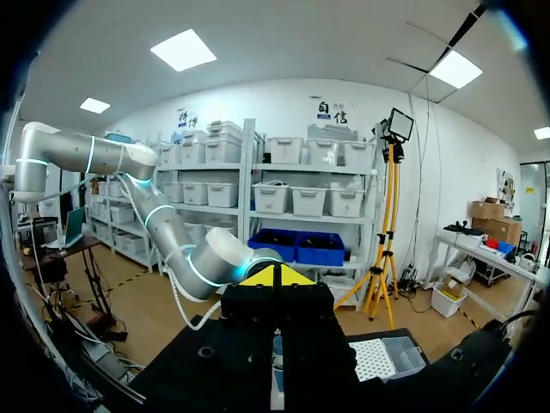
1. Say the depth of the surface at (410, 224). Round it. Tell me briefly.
Looks like 183 centimetres.
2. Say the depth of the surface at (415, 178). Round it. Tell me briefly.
Looks like 180 centimetres.
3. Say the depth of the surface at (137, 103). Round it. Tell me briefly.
Looks like 214 centimetres.
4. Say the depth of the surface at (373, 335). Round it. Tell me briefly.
Looks like 38 centimetres.
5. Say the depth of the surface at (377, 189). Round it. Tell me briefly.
Looks like 138 centimetres.
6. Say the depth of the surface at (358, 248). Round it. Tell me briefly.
Looks like 186 centimetres.
